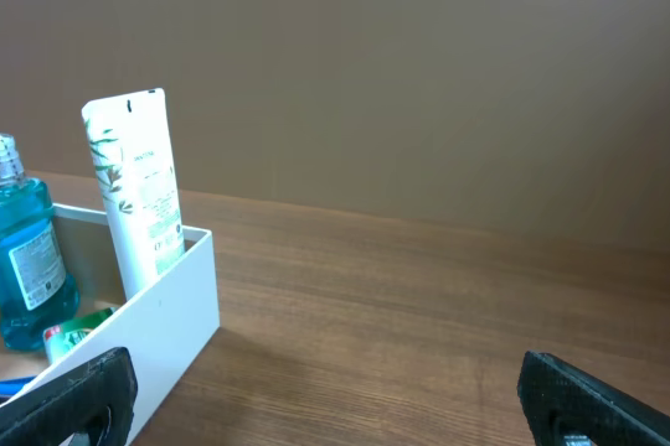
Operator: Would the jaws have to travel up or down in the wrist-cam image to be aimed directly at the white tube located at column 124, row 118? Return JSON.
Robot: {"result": "up"}
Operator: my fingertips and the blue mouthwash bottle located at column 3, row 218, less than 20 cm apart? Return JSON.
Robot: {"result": false}
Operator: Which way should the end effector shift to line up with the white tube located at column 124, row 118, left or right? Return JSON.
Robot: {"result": "left"}
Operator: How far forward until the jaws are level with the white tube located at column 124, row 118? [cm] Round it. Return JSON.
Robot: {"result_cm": 19}
